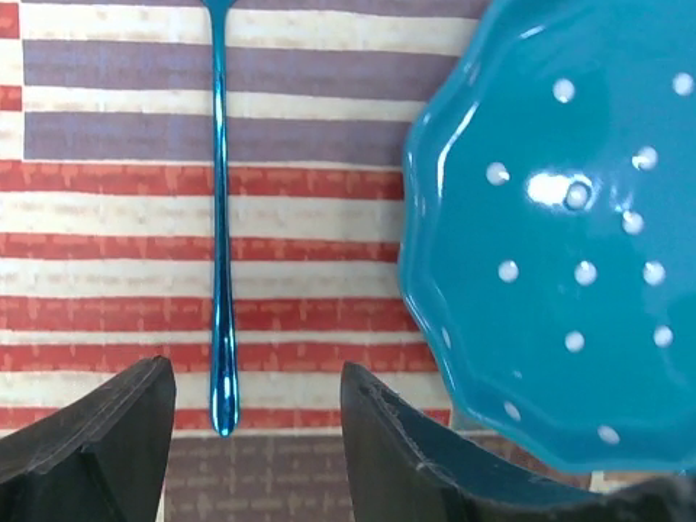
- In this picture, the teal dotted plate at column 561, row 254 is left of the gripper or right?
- right
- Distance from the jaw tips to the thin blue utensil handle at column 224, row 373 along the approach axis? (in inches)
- approx. 1.5 inches
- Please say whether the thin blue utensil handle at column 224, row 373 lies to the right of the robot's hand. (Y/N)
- N
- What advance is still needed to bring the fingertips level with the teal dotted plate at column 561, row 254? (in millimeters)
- approx. 69 millimeters
